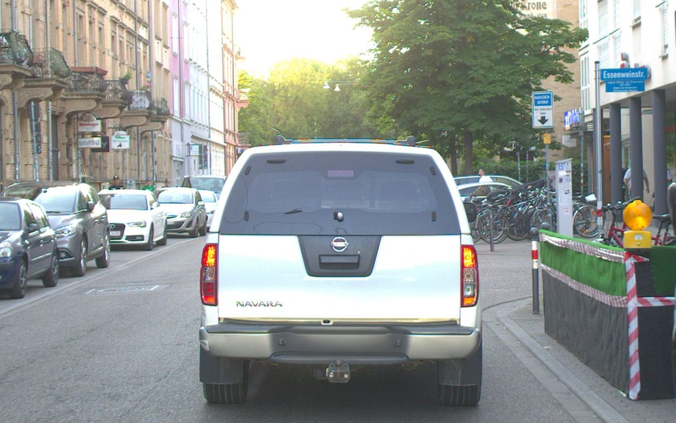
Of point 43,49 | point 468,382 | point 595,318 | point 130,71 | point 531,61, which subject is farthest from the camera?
point 130,71

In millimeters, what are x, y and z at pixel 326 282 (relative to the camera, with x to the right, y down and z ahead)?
(-68, 428, 9972)

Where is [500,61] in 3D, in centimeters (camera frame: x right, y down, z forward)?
(520, -478, 5295)

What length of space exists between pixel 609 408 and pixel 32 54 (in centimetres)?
3233

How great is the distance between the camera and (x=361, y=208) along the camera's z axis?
451 inches

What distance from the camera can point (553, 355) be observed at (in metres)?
14.4

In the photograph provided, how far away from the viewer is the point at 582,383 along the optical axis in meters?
12.5

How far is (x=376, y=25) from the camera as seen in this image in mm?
57026

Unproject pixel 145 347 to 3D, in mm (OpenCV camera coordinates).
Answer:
(-1777, 1247, 15254)

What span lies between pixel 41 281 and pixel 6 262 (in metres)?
0.83

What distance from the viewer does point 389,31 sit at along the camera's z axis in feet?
212

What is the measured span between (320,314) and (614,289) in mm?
3405

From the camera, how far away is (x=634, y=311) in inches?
462

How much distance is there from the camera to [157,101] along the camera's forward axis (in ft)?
223

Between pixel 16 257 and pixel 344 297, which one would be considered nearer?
pixel 344 297

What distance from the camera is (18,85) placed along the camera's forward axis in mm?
40969

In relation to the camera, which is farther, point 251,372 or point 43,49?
point 43,49

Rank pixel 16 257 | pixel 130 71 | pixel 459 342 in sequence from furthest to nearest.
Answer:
pixel 130 71, pixel 16 257, pixel 459 342

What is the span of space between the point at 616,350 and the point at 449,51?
137 ft

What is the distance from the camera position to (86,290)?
2444cm

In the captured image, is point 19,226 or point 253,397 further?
point 19,226

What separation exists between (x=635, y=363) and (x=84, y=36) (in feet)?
151

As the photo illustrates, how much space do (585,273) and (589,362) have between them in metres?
0.76
